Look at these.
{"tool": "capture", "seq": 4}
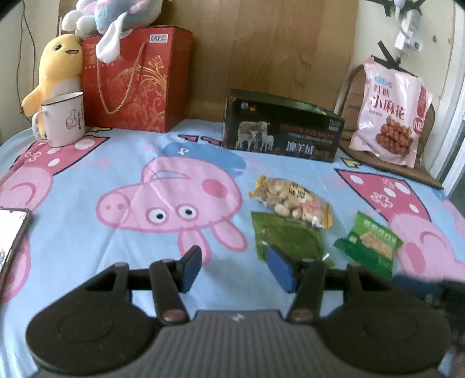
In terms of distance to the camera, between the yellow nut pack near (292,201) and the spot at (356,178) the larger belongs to the spot at (356,178).
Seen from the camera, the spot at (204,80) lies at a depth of 16.5 inches.
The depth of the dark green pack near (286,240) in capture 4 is 7.6 inches.
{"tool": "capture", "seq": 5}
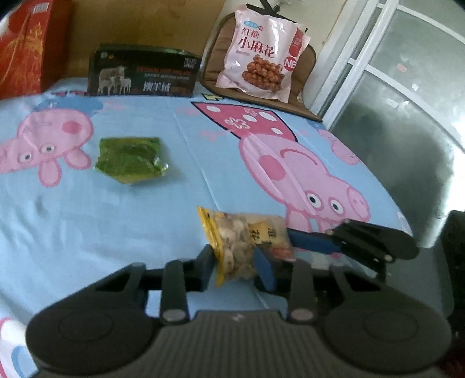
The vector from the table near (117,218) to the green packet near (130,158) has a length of 2.4 inches.
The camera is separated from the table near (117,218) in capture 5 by 6.0 inches.
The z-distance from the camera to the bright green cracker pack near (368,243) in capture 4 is 7.1 inches.
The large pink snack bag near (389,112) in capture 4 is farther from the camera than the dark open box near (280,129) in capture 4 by 2.1 inches.
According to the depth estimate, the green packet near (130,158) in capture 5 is 7.2 inches from the camera.
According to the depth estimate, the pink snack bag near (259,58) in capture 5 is 17.4 inches from the camera.
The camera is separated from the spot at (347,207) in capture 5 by 11.6 inches.
